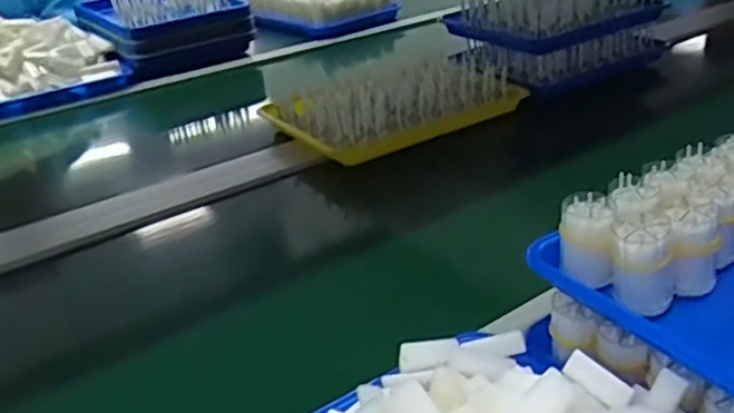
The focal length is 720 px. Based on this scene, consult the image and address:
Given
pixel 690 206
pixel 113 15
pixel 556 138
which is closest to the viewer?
pixel 690 206

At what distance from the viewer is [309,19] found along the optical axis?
140.7 cm

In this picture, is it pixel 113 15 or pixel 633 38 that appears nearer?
pixel 633 38

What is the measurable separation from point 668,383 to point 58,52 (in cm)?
111.0

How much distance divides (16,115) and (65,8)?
36.8 centimetres

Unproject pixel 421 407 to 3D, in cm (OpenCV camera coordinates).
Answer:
(2.7, 9.8, 35.0)

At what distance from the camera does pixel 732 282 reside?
1.654 ft

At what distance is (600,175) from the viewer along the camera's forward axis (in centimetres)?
102.3

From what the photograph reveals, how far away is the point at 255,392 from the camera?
1191 millimetres

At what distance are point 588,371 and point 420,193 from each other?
0.59m

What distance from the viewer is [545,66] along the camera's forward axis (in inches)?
40.15

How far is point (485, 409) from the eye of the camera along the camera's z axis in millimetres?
376

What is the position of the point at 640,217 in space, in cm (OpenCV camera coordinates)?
(18.2, 0.7, 46.2)

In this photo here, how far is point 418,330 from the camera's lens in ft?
3.71

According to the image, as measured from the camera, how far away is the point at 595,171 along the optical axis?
101.9 centimetres

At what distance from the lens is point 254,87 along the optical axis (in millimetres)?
1377

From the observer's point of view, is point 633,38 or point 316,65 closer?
point 633,38

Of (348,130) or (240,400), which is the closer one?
(348,130)

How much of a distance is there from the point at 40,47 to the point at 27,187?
1.390ft

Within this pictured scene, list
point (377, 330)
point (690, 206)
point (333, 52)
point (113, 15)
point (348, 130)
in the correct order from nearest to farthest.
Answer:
point (690, 206)
point (348, 130)
point (377, 330)
point (113, 15)
point (333, 52)

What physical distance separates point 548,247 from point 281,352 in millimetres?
757

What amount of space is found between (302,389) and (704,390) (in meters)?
0.83

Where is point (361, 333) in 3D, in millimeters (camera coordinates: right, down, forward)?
(-7, 202, 1156)
